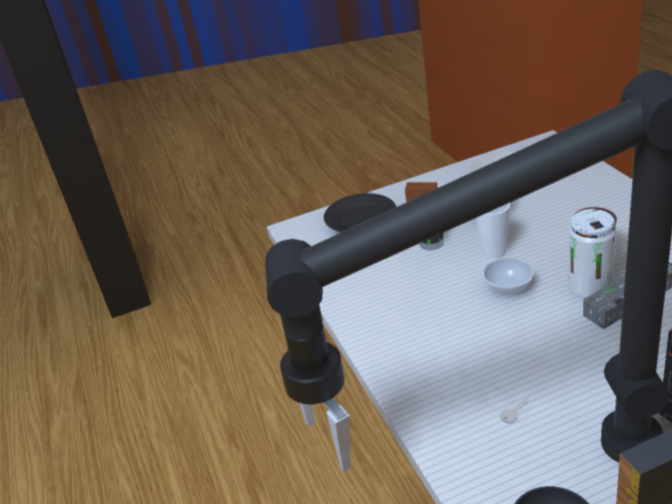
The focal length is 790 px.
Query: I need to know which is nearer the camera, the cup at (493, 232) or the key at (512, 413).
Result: the key
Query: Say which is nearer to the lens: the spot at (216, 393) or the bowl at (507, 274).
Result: the bowl at (507, 274)
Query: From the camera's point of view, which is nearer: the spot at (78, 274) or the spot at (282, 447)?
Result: the spot at (282, 447)
